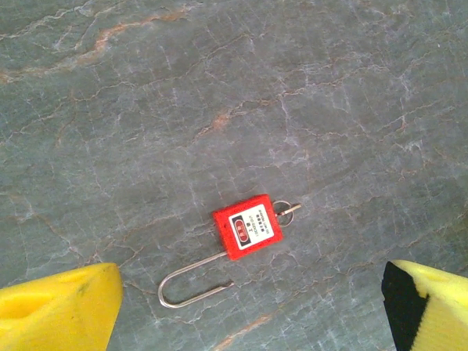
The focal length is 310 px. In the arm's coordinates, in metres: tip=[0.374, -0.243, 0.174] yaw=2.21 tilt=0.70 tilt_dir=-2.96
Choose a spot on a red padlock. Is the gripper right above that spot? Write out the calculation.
Red padlock: at (247, 225)
Going straight down, the gripper lands at: (183, 240)
Error right in the image ≈ 0.046 m
Error up in the image ≈ 0.011 m
Image right, in the arm's axes = (cos(yaw), sin(yaw)) = (cos(2.21), sin(2.21)) = (-0.597, 0.803)
Image up, in the arm's axes = (-sin(yaw), cos(yaw)) = (-0.803, -0.597)
Move = error right × image right + error up × image up = 0.046 × (-0.597, 0.803) + 0.011 × (-0.803, -0.597) = (-0.036, 0.030) m
New position = tip + move = (0.374, -0.243) + (-0.036, 0.030) = (0.338, -0.213) m
Distance to move = √((-0.036)² + 0.030²) = 0.047 m
Lined up (within 0.02 m)? 0.047 ≥ 0.02, so no
